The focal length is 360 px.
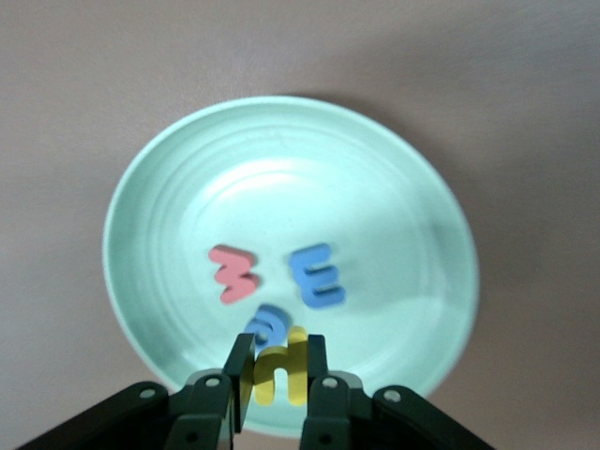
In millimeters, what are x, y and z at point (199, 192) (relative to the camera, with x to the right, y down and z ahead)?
(-58, -20, 204)

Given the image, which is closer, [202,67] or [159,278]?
[202,67]

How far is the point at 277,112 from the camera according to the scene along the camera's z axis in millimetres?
173

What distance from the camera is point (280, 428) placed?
22.8 centimetres

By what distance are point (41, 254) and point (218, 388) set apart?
19.8 centimetres

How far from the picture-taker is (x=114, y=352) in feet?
0.854

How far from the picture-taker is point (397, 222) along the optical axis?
0.625ft

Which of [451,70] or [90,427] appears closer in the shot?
[90,427]

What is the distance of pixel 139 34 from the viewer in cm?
18.7

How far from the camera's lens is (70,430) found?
3.65 inches

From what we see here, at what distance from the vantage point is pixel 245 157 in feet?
0.630

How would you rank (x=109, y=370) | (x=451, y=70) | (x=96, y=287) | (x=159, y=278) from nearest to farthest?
(x=451, y=70)
(x=159, y=278)
(x=96, y=287)
(x=109, y=370)

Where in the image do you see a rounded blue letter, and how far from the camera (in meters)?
(267, 324), 0.222 meters

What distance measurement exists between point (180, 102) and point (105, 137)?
5.2cm

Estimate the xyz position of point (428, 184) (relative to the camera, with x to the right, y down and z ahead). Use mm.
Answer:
(58, -21, 167)

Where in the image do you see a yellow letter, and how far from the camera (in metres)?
[297,368], 0.142 metres

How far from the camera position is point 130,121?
20.3cm

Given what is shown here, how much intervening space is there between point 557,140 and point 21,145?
0.297 meters

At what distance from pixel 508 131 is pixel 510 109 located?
0.011m
